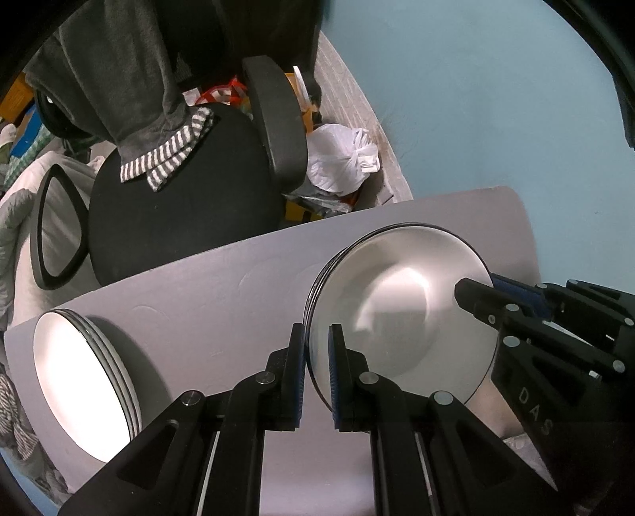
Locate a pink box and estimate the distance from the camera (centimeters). Not found
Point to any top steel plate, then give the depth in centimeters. x=397, y=310, 15 centimetres
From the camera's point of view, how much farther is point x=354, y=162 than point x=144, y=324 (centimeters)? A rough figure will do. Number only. 37
